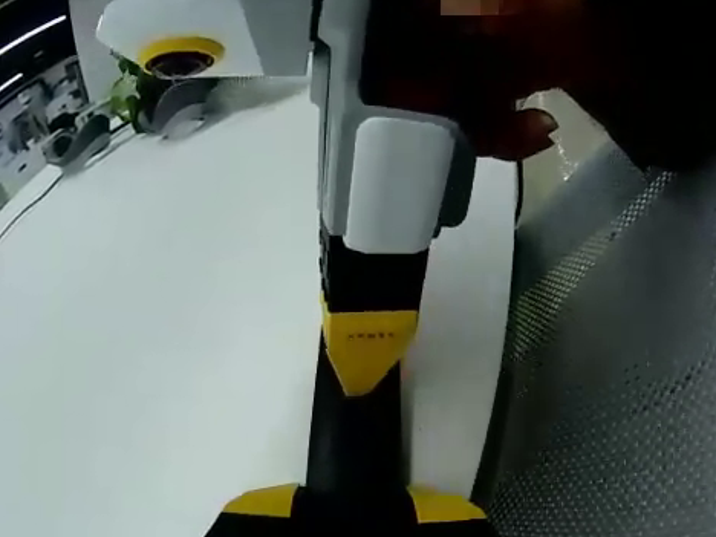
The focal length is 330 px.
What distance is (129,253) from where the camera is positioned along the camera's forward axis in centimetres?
22.2

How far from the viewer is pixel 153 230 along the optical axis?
0.789 ft

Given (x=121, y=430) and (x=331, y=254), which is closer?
(x=331, y=254)

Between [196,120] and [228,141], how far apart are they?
155 mm

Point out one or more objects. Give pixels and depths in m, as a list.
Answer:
- white table [126, 360]: 0.151 m
- long black remote control [352, 453]: 0.107 m

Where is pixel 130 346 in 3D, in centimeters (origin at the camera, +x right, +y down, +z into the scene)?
(-13.9, 4.1, 15.8)

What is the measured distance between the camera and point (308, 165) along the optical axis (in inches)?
11.70

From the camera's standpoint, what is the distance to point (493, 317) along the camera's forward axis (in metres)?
0.17

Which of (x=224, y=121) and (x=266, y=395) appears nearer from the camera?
(x=266, y=395)

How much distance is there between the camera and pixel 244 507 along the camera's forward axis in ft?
0.22

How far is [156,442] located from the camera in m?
0.12

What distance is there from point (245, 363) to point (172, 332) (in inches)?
2.19

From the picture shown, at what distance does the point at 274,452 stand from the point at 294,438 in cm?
1.1

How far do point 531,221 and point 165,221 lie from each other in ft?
0.99

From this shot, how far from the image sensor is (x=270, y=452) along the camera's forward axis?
120 millimetres

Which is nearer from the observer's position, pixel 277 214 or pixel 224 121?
pixel 277 214

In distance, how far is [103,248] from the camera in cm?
23.2

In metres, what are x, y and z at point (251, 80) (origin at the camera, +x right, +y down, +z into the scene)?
(-0.176, -0.331, 0.467)
